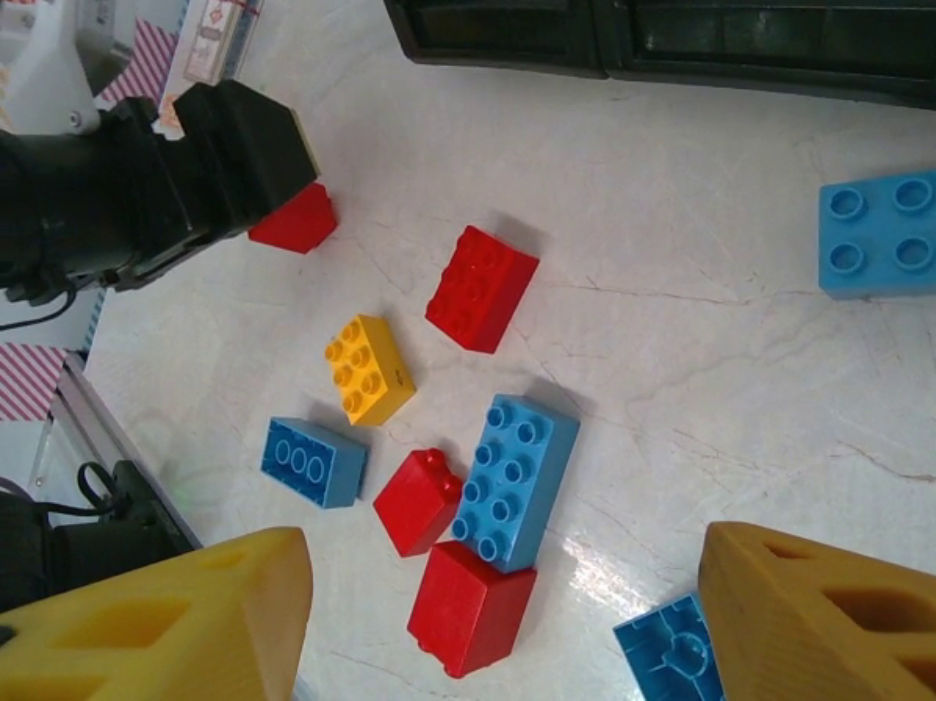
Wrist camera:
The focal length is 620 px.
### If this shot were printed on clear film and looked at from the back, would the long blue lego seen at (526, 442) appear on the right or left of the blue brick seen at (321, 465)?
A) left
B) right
A) left

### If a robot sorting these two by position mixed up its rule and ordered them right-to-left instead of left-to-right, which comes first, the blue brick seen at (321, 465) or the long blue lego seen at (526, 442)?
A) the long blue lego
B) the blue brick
A) the long blue lego

